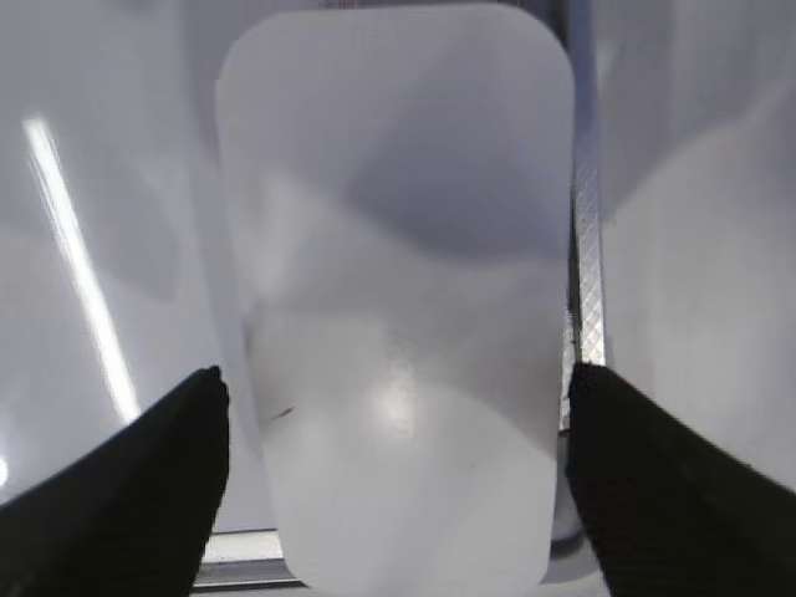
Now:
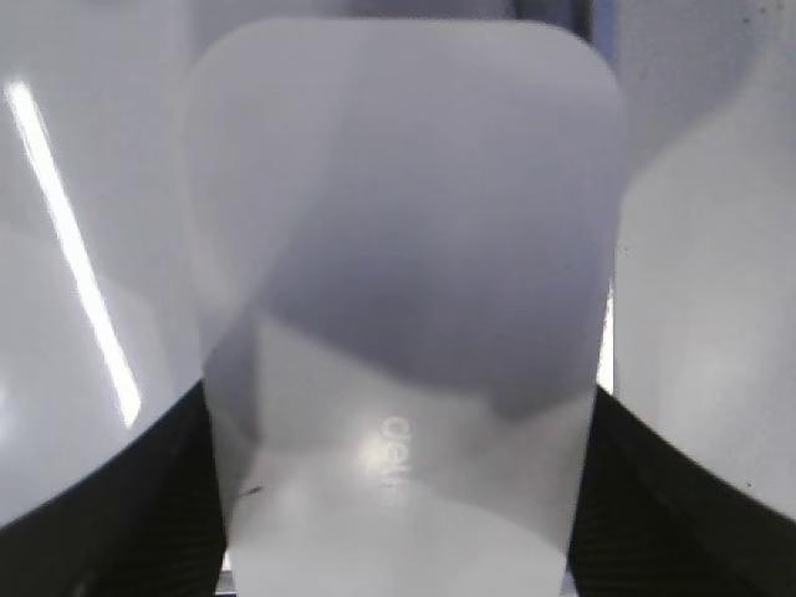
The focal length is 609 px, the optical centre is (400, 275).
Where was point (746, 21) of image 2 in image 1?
out of view
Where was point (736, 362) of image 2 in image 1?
[726, 335]
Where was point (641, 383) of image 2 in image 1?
[632, 359]
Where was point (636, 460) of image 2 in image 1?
on the gripper
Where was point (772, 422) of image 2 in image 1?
[767, 398]
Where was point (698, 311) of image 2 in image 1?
[685, 283]
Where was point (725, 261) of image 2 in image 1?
[709, 232]
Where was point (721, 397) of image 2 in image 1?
[714, 372]
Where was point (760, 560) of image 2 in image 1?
on the gripper
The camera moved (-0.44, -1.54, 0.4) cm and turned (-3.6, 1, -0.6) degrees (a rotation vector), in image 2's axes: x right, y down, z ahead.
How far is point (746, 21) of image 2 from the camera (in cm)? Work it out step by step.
In image 1: out of view, so can't triangulate
Estimated depth ≈ 11.9 cm
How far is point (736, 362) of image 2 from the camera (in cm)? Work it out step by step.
In image 1: (726, 335)
Lens distortion: small
Corrected for the turn = (726, 335) rotated by (3.6, -1, 0.6) degrees = (711, 299)
Parallax in y = 299 − 362 = -63 px
Pixels from centre = 299 − 275 = 24 px
Depth = (focal length × move down − pixels from centre × move ahead) ÷ parallax = (609 × (-1.54) − 24 × 0.4) ÷ (-63) = (-937.86 − 9.6) ÷ (-63) = -947.46 ÷ (-63) = 15.0 cm
